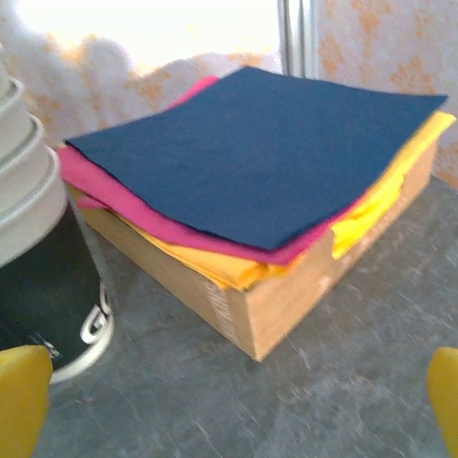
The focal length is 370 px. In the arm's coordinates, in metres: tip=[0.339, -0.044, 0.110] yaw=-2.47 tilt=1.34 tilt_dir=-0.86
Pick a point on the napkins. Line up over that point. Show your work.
Napkins: at (255, 143)
Spot straight below the gripper: below the image
Gap right in the image ≈ 0.006 m
Gap up in the image ≈ 0.182 m
Image right, in the arm's axes = (cos(yaw), sin(yaw)) = (cos(-2.47), sin(-2.47)) = (-0.783, -0.622)
Image up, in the arm's axes = (-sin(yaw), cos(yaw)) = (0.622, -0.783)
Move = gap right × image right + gap up × image up = 0.006 × (-0.783, -0.622) + 0.182 × (0.622, -0.783) = (0.109, -0.146) m
Target = tip + move = (0.339, -0.044) + (0.109, -0.146) = (0.448, -0.190) m
Length of the move = √(0.109² + (-0.146)²) = 0.182 m
Lined up before moving (within 0.02 m)? 0.182 ≥ 0.02, so no
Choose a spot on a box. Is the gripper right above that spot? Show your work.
Box: at (312, 286)
Spot straight below the gripper: below the image
Gap right in the image ≈ 0.028 m
Gap up in the image ≈ 0.088 m
Image right, in the arm's axes = (cos(yaw), sin(yaw)) = (cos(-2.47), sin(-2.47)) = (-0.783, -0.622)
Image up, in the arm's axes = (-sin(yaw), cos(yaw)) = (0.622, -0.783)
Move = gap right × image right + gap up × image up = 0.028 × (-0.783, -0.622) + 0.088 × (0.622, -0.783) = (0.033, -0.086) m
Target = tip + move = (0.339, -0.044) + (0.033, -0.086) = (0.372, -0.130) m
Length of the move = √(0.033² + (-0.086)²) = 0.092 m
Lined up (within 0.02 m)? 0.092 ≥ 0.02, so no
